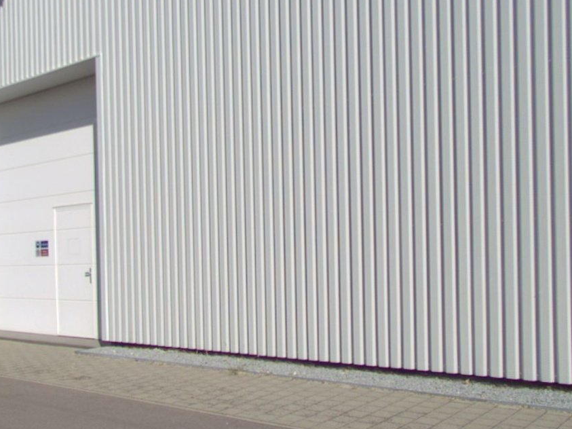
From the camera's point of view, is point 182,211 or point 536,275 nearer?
point 536,275

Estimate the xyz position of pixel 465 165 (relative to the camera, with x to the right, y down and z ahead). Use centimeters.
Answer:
(172, -45, 683)

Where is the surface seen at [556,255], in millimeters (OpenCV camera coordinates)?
(2397, 369, 6303)

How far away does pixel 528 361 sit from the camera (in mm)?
6437

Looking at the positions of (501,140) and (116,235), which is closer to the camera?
(501,140)

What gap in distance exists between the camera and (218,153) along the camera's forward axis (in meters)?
8.66

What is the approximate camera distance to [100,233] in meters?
9.93

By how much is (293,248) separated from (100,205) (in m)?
3.56

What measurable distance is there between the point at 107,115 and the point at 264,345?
4.22 m

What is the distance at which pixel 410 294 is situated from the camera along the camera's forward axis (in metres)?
7.10

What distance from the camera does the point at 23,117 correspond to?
1240cm

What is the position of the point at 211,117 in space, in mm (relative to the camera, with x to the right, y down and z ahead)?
(-978, -1209, 8771)

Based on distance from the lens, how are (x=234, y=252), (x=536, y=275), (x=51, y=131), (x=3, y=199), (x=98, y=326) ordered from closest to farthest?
(x=536, y=275) < (x=234, y=252) < (x=98, y=326) < (x=51, y=131) < (x=3, y=199)

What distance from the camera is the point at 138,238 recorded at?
949 cm

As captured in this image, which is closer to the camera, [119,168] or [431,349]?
[431,349]

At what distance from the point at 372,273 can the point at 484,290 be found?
1191 millimetres

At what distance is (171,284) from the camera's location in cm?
912

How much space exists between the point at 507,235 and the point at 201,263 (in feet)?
12.8

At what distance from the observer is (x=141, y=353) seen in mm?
9142

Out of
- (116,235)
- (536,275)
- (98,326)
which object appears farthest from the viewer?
(98,326)

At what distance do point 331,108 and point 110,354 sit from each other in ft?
14.8

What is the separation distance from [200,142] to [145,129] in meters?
1.08

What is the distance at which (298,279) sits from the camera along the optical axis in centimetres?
791
